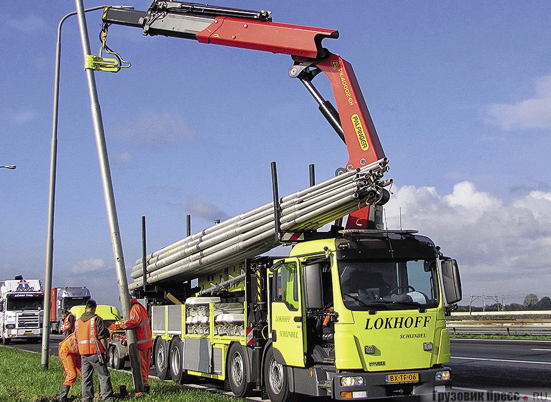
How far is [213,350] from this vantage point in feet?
46.3

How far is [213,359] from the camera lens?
14.1m

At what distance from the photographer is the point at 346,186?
11.8 m

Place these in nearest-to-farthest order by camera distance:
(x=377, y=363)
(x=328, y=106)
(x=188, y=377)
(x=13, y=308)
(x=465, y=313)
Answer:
(x=377, y=363) → (x=328, y=106) → (x=188, y=377) → (x=13, y=308) → (x=465, y=313)

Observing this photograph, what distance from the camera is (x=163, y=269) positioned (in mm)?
16508

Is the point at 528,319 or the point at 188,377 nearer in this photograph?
the point at 188,377

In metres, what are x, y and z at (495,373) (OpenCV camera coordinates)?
(4.77, 3.74, 15.25)

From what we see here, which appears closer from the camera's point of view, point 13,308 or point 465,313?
point 13,308

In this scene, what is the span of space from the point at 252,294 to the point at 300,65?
4472 mm

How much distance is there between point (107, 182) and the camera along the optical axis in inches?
497

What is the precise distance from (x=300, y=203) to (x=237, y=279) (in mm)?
2980

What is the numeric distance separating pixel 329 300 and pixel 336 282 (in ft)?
1.23

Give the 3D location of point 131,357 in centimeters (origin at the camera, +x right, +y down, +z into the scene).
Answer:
(-245, 267, 1197)

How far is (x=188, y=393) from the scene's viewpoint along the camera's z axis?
39.6ft

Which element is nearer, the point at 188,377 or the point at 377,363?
the point at 377,363

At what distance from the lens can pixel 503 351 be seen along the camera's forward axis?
21.1 m

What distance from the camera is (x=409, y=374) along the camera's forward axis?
10300mm

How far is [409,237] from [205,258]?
197 inches

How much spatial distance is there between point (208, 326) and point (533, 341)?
50.1 feet

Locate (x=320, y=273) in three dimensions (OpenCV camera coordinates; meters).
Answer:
(0.68, 1.11, 10.74)

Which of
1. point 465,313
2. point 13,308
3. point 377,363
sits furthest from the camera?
point 465,313

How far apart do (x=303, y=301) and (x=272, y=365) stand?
1605 mm

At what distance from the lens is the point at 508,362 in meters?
17.4
